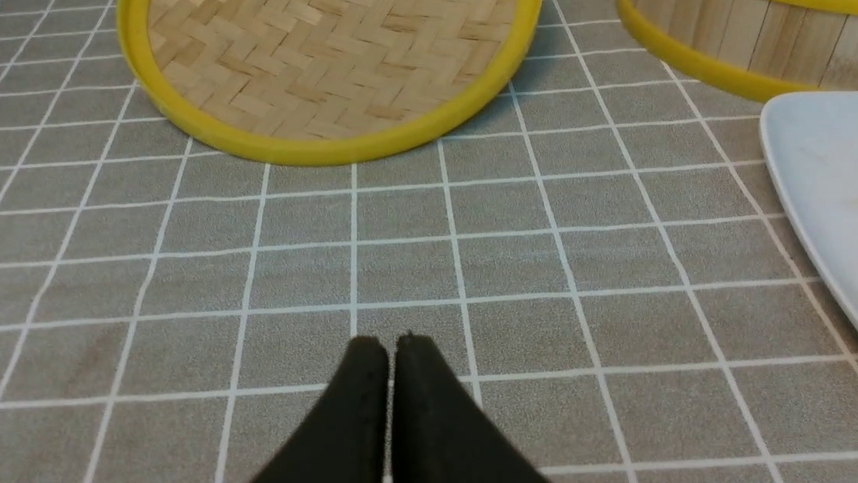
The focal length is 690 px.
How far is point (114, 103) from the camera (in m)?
0.43
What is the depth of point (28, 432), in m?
0.26
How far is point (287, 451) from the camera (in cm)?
8.0
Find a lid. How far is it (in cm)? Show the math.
Position in the image: (331, 43)
Opposite edges: (122, 46), (529, 46)
Apparent size = 529 − 122 = 407 px
Real size ≈ 24.0 cm
Distance = focal length × real size ÷ apparent size = 690 × 24.0 ÷ 407 = 40.7 cm
